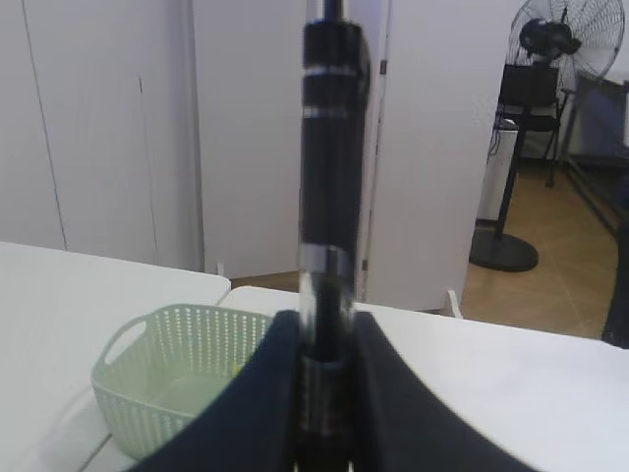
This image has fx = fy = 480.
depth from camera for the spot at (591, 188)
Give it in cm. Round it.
353 centimeters

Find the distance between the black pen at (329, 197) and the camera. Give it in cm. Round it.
8 centimeters

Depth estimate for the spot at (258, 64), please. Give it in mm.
1692 millimeters

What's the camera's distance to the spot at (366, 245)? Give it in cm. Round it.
171 centimeters

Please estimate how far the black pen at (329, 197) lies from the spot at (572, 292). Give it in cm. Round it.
243 centimeters

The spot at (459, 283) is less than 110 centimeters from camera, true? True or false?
False

